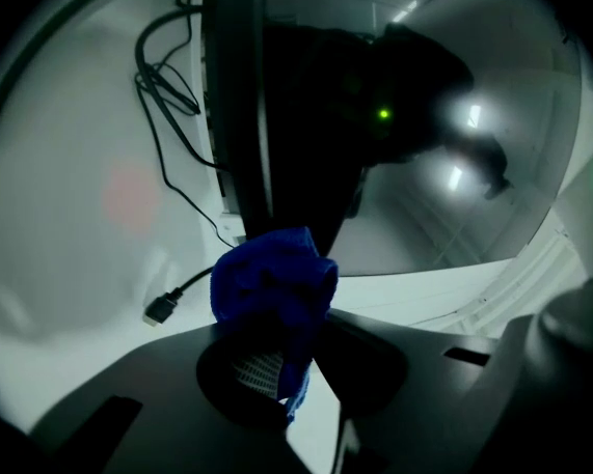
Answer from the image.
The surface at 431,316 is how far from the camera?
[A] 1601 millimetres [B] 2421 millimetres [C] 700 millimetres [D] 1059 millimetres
[D]

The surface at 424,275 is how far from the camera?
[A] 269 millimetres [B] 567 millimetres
[B]

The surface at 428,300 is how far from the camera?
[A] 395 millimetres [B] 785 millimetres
[B]

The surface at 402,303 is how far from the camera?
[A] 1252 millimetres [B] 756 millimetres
[B]

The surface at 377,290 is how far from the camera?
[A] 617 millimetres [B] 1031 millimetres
[A]

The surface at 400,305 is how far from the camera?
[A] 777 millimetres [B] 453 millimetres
[A]

